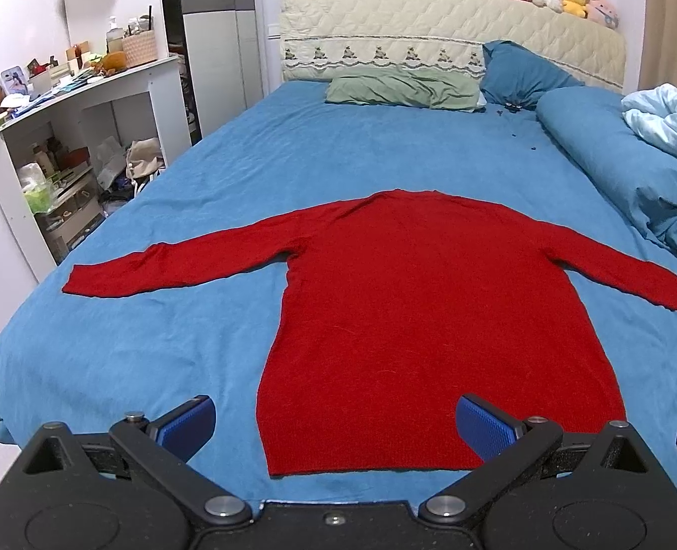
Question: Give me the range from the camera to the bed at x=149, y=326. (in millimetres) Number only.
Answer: 452

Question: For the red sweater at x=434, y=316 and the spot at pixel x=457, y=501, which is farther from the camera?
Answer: red sweater at x=434, y=316

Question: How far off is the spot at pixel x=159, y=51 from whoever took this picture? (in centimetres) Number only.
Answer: 109.1

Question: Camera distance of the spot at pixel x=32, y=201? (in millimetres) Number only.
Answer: 864

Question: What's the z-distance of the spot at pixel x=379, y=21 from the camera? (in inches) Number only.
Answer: 59.8

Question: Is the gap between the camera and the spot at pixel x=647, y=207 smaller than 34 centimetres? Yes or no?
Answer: no

